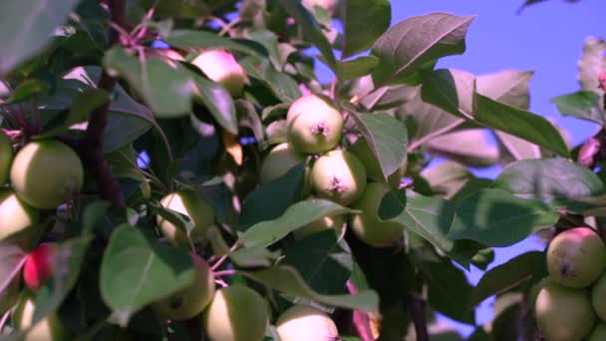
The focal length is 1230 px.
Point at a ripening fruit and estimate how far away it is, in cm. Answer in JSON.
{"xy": [46, 173], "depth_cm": 67.5}
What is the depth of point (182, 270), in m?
0.629
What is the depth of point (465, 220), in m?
0.761
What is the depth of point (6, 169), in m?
0.695
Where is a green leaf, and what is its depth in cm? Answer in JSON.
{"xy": [303, 290], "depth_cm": 64.1}
